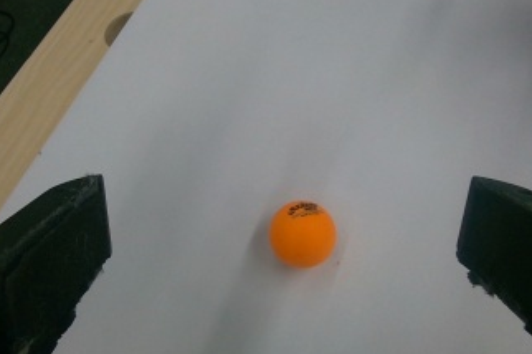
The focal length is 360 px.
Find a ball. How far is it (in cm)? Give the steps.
Pixel: (303, 234)
Opposite edges: (268, 234), (336, 234)
Span in pixels = 336 - 268 = 68 px
True span ≈ 4.0 cm
Depth = focal length × true span / span in pixels = 360 × 4.0 / 68 = 21.2 cm
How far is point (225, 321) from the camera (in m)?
0.230
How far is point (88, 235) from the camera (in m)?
0.077
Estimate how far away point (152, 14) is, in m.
0.342
